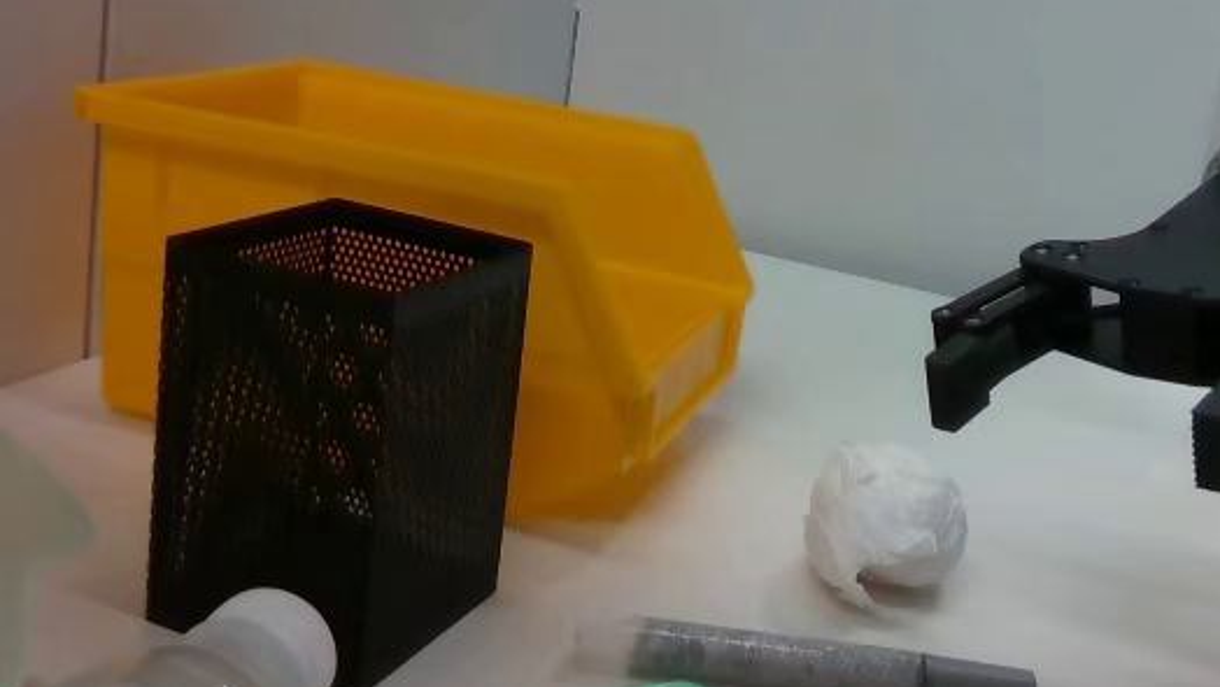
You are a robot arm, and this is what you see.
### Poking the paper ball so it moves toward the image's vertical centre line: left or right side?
Right.

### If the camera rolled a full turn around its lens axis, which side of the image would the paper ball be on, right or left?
Right.

